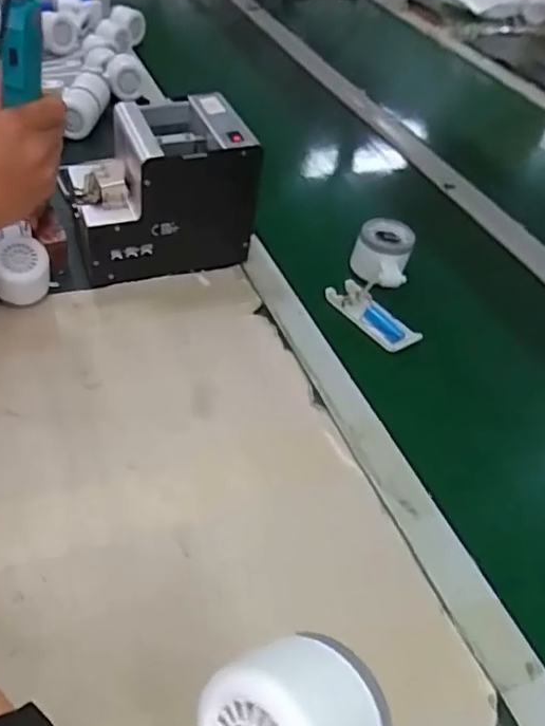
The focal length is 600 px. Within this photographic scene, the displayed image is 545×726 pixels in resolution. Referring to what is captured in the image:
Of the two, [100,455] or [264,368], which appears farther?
[264,368]

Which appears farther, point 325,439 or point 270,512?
point 325,439

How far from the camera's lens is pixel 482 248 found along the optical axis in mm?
879

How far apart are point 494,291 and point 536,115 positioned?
1.052 meters

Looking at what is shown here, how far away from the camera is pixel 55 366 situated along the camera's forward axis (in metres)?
0.535

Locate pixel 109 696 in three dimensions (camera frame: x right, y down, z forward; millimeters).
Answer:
(-117, 233, 390)

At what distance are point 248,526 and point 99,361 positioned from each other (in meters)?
0.213

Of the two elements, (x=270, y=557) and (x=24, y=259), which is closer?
(x=270, y=557)

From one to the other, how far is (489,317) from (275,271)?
326mm

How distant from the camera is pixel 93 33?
3.075 feet

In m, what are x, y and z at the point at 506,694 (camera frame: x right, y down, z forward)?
(0.143, 0.219, 0.420)

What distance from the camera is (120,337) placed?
0.580m

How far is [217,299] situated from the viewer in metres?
0.647

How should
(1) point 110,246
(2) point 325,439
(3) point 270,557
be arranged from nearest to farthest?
(3) point 270,557
(2) point 325,439
(1) point 110,246

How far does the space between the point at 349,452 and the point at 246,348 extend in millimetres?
143

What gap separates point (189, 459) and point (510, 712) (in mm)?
272

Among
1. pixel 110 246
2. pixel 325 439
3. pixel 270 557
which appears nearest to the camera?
pixel 270 557

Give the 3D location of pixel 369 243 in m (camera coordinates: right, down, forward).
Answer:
(0.091, -0.126, 0.692)

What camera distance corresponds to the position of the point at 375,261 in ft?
2.263

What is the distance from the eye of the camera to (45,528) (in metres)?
0.419

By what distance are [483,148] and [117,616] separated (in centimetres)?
175.7

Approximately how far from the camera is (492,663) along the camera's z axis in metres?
0.430

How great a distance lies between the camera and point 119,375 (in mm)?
537
